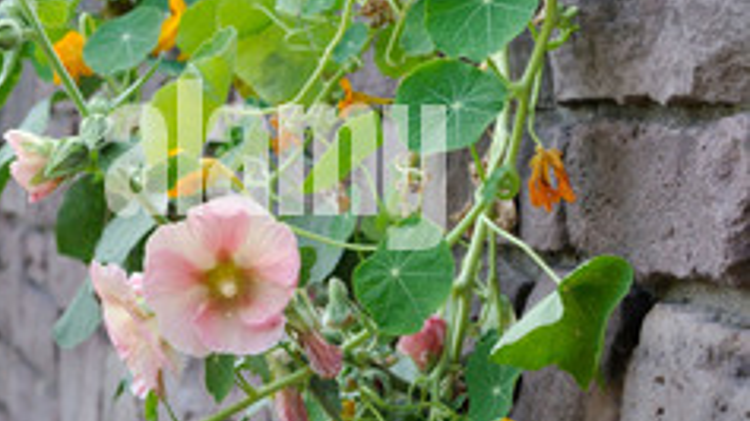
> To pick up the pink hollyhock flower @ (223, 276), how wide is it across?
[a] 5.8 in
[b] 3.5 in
b
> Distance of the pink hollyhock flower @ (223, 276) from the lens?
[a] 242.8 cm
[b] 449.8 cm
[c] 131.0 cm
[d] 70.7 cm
c
